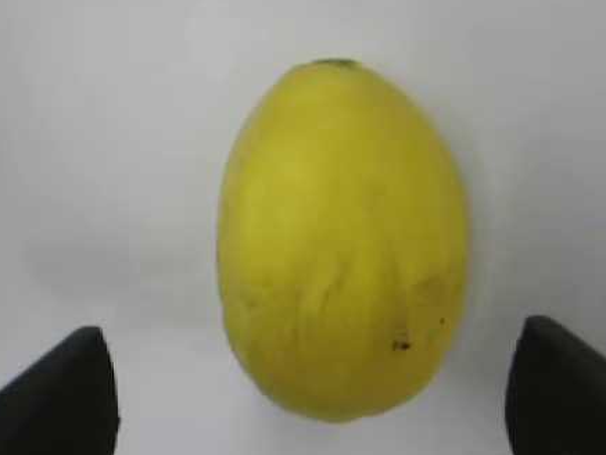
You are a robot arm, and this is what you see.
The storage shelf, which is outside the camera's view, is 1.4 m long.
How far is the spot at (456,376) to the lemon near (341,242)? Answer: 90 mm
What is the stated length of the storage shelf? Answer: The storage shelf is stated to be 1.4 m long.
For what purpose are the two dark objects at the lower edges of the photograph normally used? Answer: Gripping and holding objects
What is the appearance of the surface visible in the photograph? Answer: A plain, pale surface
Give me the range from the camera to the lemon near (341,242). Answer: 121 mm
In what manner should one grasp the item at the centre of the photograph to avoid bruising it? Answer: Gently
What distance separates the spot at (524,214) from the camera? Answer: 182 mm
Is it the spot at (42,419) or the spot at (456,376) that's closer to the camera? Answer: the spot at (42,419)
